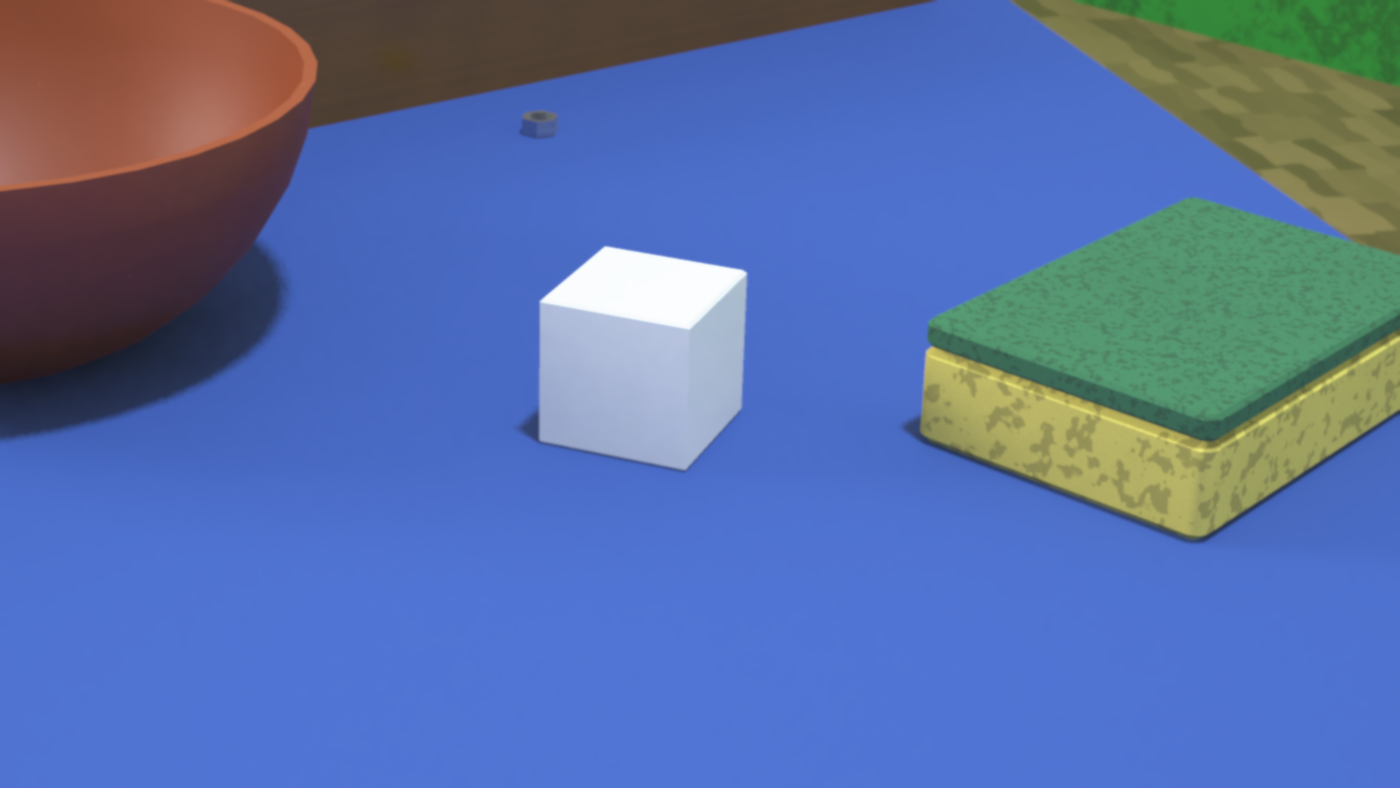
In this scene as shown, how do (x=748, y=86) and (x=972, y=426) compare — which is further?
(x=748, y=86)

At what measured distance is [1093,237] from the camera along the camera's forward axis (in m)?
0.69

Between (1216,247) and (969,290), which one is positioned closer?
(1216,247)

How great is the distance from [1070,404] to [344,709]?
170mm

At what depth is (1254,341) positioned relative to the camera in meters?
0.55

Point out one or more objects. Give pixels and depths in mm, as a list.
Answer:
- cube [642, 357]: 543 mm
- nut [539, 124]: 743 mm

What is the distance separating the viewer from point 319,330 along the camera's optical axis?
614 millimetres

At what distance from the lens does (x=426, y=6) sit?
2.485 ft

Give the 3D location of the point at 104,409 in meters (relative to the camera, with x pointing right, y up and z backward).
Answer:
(-0.132, -0.003, -0.570)

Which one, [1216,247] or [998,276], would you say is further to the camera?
[998,276]

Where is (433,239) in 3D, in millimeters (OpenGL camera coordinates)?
(-69, 40, -670)

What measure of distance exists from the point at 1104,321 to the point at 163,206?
0.20 m

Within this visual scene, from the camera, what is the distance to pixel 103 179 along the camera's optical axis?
0.53 metres

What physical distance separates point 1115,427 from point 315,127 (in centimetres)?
30.5

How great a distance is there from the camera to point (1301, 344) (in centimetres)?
55.1

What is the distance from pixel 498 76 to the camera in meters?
0.78

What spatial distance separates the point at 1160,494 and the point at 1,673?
0.23m

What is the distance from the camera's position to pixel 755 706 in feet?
1.53
